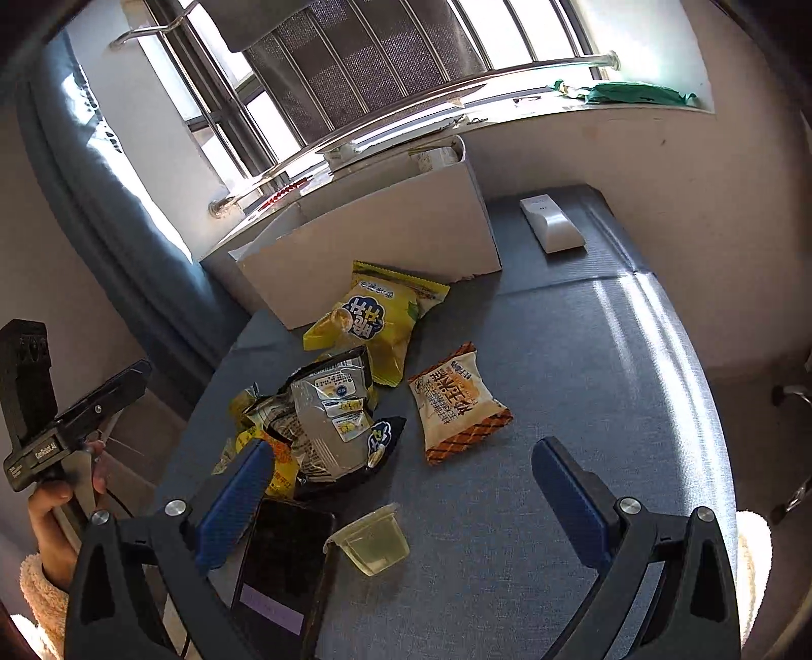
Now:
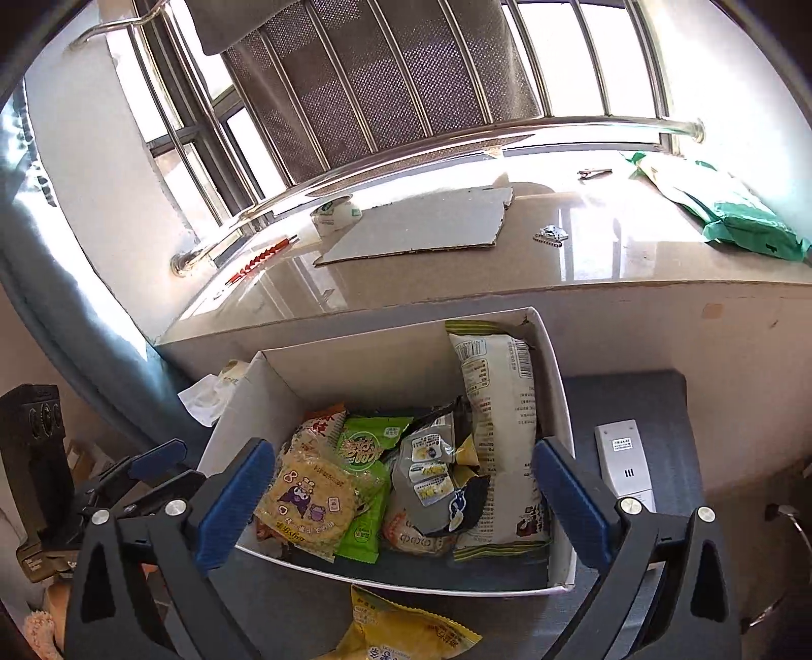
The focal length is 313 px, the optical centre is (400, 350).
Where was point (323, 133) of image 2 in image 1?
[327, 104]
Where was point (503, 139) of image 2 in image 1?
[461, 91]
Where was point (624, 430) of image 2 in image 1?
[540, 199]
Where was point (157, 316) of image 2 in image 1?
[199, 241]
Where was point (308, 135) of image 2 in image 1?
[316, 106]
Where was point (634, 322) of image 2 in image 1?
[530, 145]
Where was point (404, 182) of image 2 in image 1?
[392, 134]
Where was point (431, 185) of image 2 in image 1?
[411, 129]
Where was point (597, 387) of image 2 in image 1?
[524, 195]
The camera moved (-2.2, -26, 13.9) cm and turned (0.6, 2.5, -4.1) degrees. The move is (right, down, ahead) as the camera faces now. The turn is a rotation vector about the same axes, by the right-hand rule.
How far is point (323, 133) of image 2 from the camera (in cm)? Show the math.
In image 1: (327, 104)
Lens distortion: too large to triangulate
Depth by eye ≈ 57.5 cm
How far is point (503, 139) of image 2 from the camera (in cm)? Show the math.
In image 1: (461, 91)
Lens distortion: too large to triangulate
Depth by eye ≈ 51.1 cm
